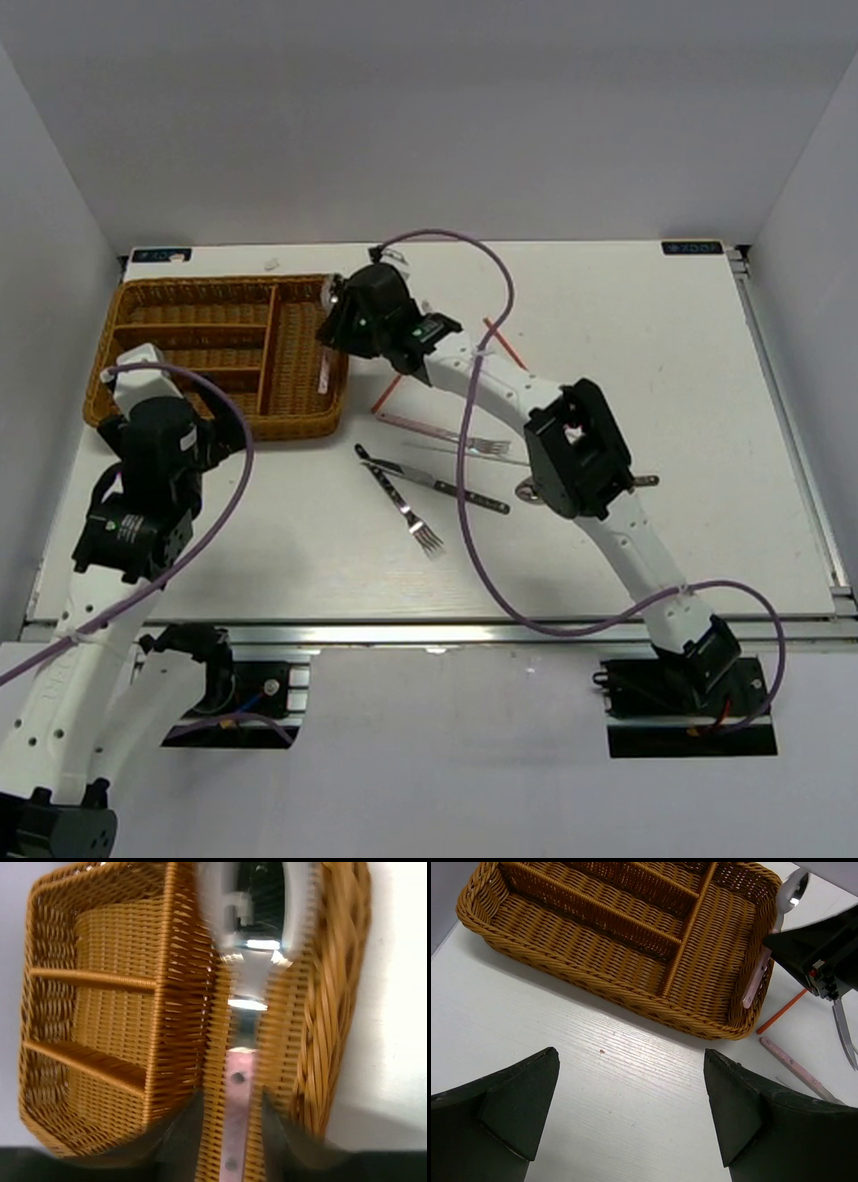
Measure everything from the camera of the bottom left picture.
Query: Which way should I jog the tool to line it up with the tray near (92, 1023), left or right?
Result: left
Query: Euclidean distance, fingertips → the pink handle near (240, 1063)? Measure in centimeters. Round it. Say it as you would aloud.
Result: two centimetres
Query: How far must I push the gripper forward so the fingertips line up with the tray near (92, 1023)? Measure in centimeters. Round it. Say it as you would aloud.
Result: twenty centimetres
